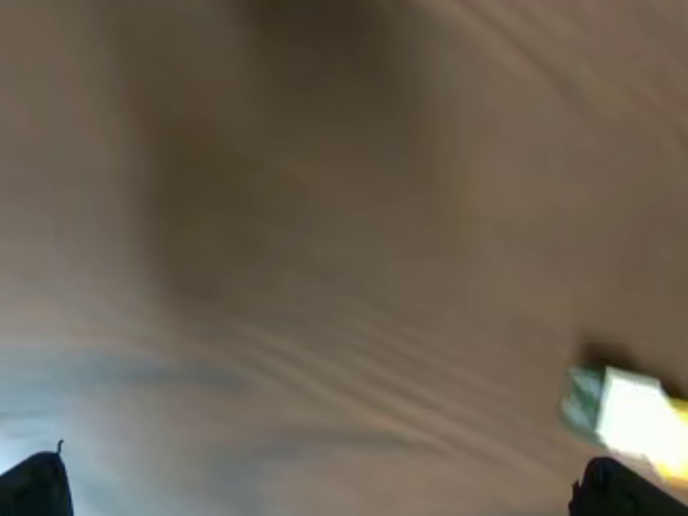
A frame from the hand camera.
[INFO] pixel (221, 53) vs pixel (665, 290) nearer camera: pixel (221, 53)
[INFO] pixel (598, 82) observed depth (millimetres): 357
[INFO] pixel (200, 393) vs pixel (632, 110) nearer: pixel (200, 393)
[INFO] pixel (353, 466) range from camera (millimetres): 303
